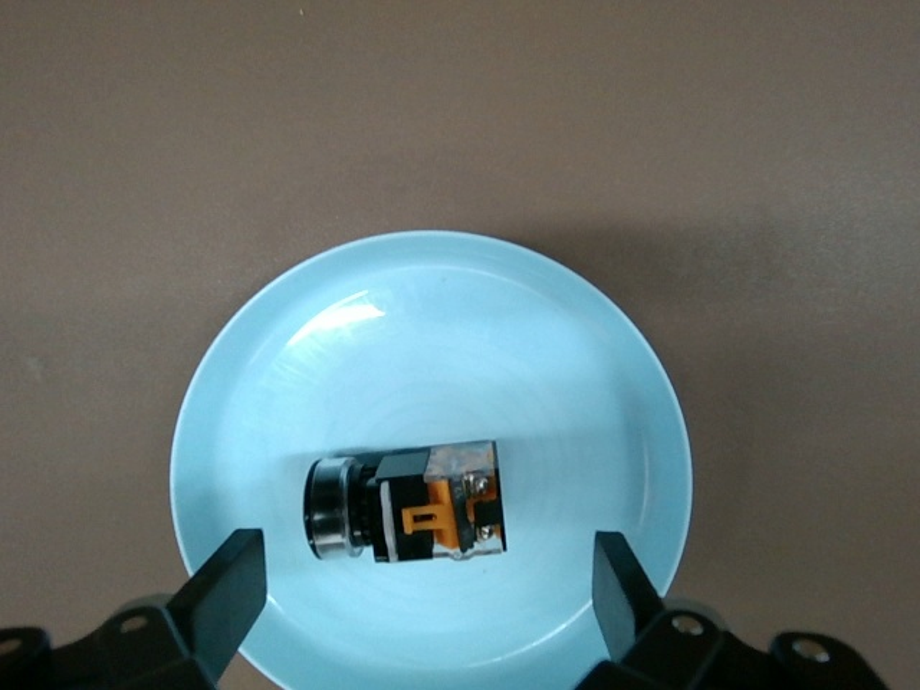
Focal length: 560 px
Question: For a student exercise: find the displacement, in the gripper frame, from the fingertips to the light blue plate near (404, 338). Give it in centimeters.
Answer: left by 1, then up by 6, then forward by 5

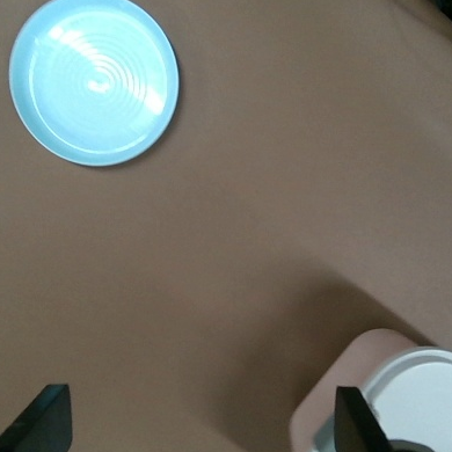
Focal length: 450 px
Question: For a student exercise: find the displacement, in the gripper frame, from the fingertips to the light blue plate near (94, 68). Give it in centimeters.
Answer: left by 14, then up by 23, then forward by 36

